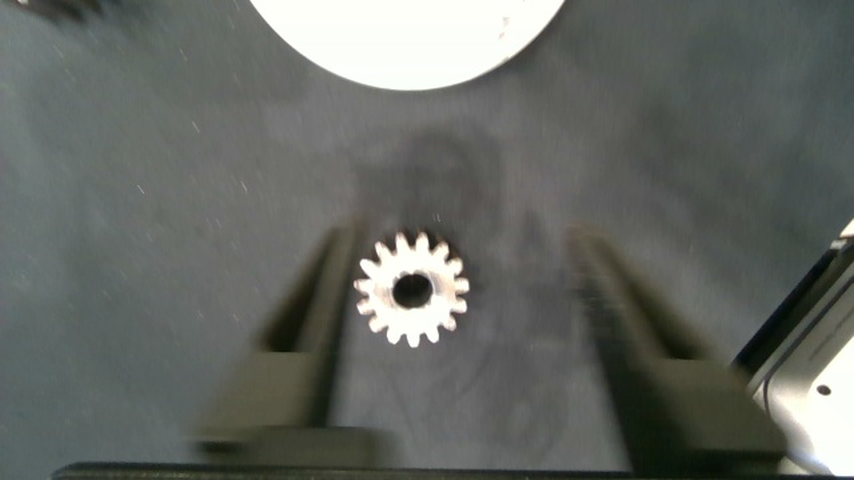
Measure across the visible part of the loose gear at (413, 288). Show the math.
Actual size ≈ 4.2 cm
Edges: (358, 302), (459, 277)
Size in the image = √((459 − 358)² + (302 − 277)²) = 104 px
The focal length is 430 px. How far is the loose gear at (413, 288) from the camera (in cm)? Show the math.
Distance = focal length × actual size ÷ size in the image = 430 × 4.2 ÷ 104 = 17.4 cm
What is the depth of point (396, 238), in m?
0.170
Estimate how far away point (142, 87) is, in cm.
16.4
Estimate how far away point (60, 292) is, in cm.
17.4
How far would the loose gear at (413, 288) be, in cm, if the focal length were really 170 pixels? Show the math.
Distance = focal length × actual size ÷ size in the image = 170 × 4.2 ÷ 104 = 6.9 cm
